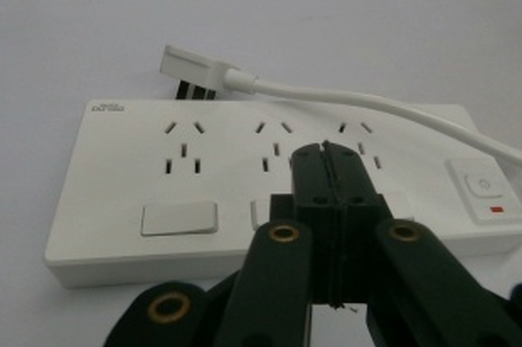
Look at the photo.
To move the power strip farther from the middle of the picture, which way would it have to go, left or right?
left

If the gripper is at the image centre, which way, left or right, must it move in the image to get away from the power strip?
right

